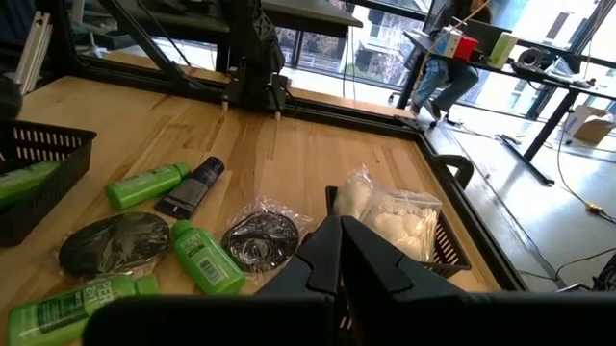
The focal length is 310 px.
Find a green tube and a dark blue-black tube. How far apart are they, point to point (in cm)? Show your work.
Green tube: at (144, 185), depth ~ 37.0 cm
Dark blue-black tube: at (191, 187), depth ~ 38.8 cm
Gap in the image plane ~ 4.8 cm
Depth gap = 38.8 - 37.0 = 1.8 cm
Straight-line distance = sqrt(gap in the image plane**2 + depth gap**2) = sqrt(4.8**2 + 1.8**2) = 5.1 cm
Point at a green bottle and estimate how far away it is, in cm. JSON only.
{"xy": [208, 259], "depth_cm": 30.3}
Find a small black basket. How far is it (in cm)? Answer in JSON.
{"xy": [448, 252], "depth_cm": 36.8}
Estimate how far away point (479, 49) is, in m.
2.148
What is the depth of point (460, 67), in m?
2.641
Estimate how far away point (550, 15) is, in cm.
309.5
